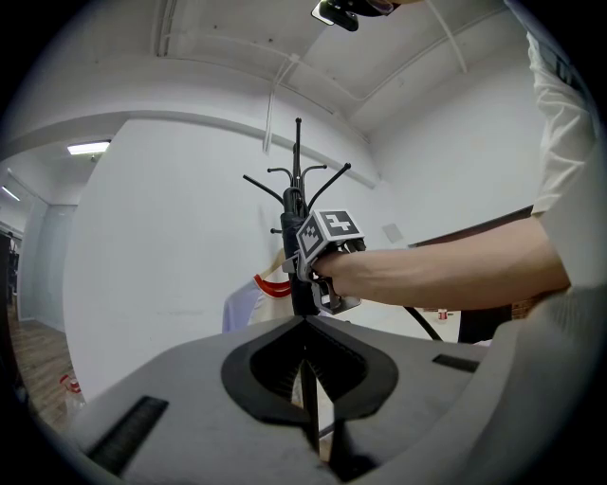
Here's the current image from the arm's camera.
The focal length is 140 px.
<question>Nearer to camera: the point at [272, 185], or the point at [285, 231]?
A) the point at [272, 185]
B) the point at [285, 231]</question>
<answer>B</answer>
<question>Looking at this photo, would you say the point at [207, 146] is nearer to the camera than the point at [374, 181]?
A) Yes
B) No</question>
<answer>A</answer>
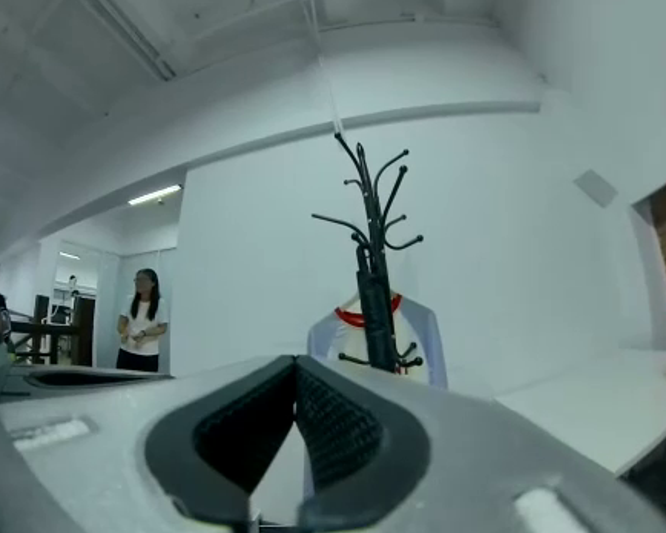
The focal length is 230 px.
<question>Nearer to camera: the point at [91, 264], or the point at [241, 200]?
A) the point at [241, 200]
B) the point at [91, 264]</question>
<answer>A</answer>
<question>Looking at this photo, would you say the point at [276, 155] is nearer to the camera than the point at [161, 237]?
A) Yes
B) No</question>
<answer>A</answer>
